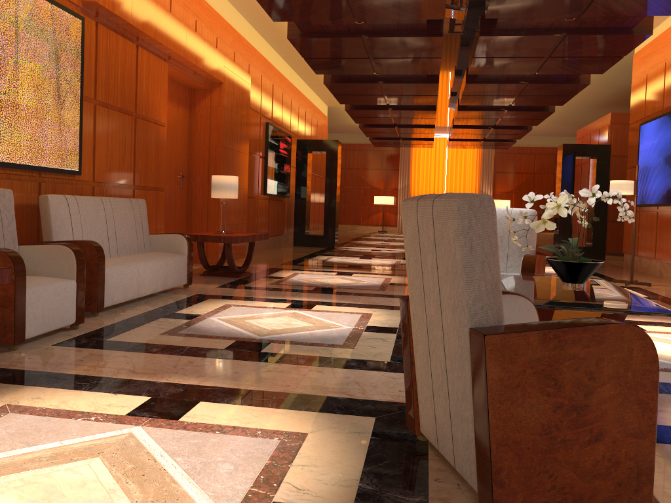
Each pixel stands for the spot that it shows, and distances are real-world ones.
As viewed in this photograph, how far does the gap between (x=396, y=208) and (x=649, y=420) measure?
2312cm

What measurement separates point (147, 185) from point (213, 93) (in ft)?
8.22

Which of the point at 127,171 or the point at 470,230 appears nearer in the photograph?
the point at 470,230

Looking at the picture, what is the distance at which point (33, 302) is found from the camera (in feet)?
11.6

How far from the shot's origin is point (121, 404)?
2.58 meters

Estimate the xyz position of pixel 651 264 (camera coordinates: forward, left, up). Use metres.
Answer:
(9.64, -5.25, -0.60)

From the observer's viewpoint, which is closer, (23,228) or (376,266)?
(23,228)

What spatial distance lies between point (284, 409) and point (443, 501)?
97 cm

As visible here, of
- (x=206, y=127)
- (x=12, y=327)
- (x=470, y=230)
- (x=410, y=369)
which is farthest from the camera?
(x=206, y=127)

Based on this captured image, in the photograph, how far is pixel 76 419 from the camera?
239cm

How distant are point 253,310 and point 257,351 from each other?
1.45 metres

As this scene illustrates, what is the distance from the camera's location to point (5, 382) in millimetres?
2833

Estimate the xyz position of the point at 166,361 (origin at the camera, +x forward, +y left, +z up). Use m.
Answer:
(3.30, 0.96, -0.76)

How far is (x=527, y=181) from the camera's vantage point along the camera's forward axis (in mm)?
23840

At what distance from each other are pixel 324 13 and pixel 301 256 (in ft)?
16.1

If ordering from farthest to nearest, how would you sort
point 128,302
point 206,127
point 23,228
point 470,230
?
point 206,127, point 128,302, point 23,228, point 470,230

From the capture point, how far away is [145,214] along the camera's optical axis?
19.9 feet

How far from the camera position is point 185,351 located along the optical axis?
355 cm

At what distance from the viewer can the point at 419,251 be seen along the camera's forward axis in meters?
2.03

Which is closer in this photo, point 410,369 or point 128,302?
point 410,369

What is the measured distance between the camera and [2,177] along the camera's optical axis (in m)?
4.51

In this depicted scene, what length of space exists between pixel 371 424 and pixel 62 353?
1999 mm

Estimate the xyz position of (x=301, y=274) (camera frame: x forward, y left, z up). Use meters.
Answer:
(7.92, 0.46, -0.63)
